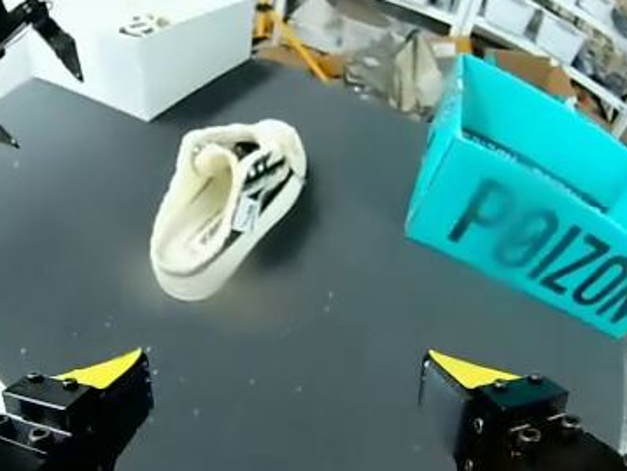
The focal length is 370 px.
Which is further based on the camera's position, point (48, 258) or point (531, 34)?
point (531, 34)

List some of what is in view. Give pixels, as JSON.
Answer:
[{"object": "shoe", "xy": [226, 205]}]

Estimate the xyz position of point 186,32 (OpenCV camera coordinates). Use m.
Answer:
(-0.189, -0.309, 0.478)

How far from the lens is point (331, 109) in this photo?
1.974ft

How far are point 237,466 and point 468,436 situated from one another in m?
0.245

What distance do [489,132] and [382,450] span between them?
0.524 meters

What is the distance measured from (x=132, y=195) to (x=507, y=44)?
7.426 ft

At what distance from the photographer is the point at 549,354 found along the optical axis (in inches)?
14.64

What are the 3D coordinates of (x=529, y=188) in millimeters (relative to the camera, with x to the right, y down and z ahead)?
(221, -47, 329)

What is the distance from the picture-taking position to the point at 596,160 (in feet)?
1.654

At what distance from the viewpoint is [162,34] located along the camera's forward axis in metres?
0.436

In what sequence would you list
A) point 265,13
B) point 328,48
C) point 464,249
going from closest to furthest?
point 464,249 → point 265,13 → point 328,48

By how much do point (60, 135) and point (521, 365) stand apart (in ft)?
2.306

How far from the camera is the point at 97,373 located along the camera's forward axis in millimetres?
77

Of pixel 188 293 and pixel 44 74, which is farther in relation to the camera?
pixel 44 74

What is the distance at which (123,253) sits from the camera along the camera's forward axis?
36.2 centimetres

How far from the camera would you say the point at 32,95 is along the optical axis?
51.7 cm

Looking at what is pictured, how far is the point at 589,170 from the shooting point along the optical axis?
1.708 ft
